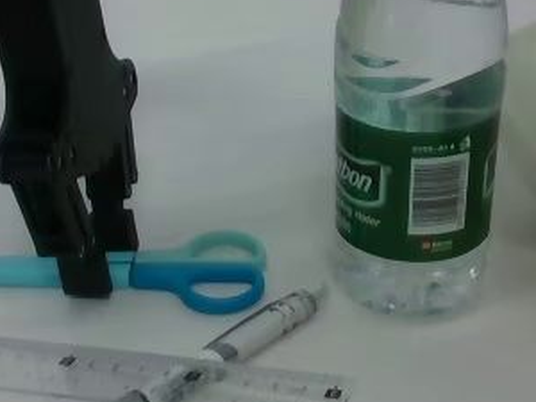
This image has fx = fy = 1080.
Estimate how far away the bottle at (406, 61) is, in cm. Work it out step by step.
Real span ≈ 5.7 cm
Edge pixels: (336, 58), (502, 67)
Span in pixels = √((502 - 336)² + (67 - 58)²) = 166 px
Depth = focal length × real span / span in pixels = 1080 × 5.7 / 166 = 37.1 cm
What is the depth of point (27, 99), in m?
0.39
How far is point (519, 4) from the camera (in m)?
0.71
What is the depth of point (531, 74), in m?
0.51
